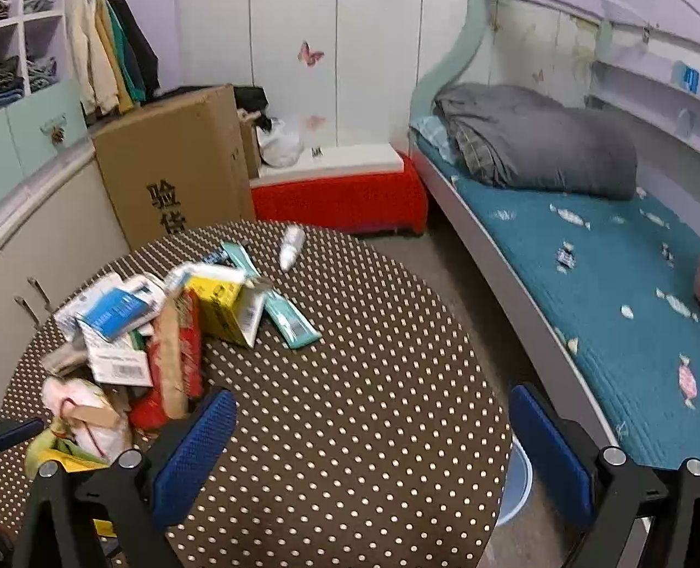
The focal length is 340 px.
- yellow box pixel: (223, 300)
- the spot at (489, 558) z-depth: 609 millimetres
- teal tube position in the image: (283, 311)
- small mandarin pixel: not in the image
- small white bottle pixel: (292, 245)
